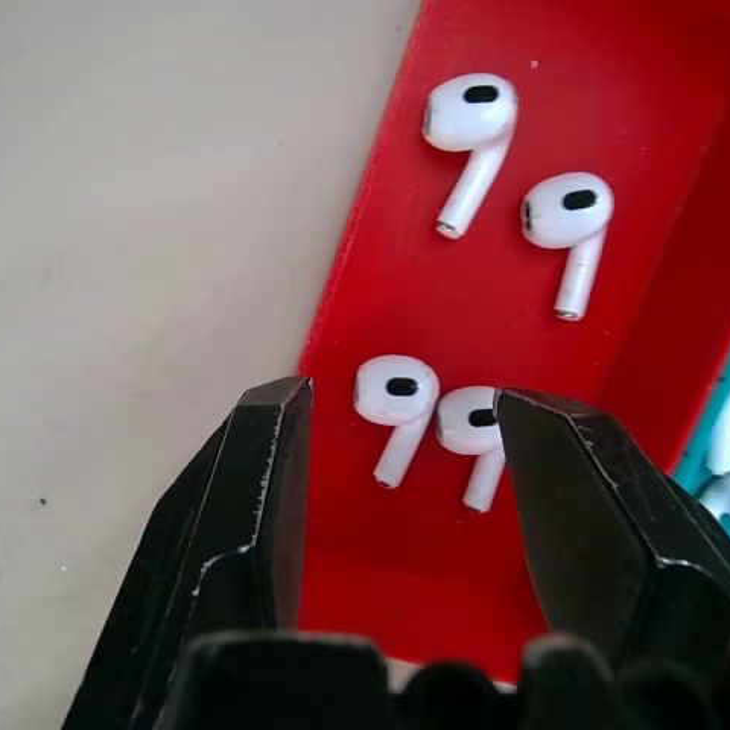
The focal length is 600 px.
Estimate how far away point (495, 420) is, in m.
0.128
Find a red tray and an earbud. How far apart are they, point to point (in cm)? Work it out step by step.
Red tray: at (703, 105), depth ≈ 12.7 cm
Earbud: at (569, 209), depth ≈ 12.0 cm
Gap across the image ≈ 4.0 cm
Depth gap = 12.7 - 12.0 = 0.7 cm
Distance = √(gap across the image² + depth gap²) = √(4.0² + 0.7²) = 4.1 cm
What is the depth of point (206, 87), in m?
0.120
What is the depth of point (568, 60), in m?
0.123
